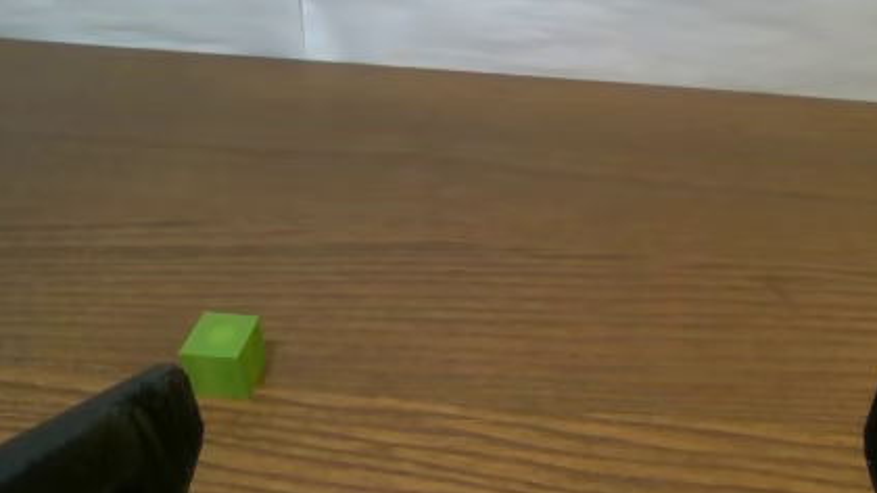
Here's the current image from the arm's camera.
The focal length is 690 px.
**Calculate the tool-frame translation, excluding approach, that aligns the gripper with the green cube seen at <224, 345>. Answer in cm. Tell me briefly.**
The gripper should go 14.0 cm left and 12.9 cm down.

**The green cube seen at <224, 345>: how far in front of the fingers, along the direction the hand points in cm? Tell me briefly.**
Around 16.1 cm forward.

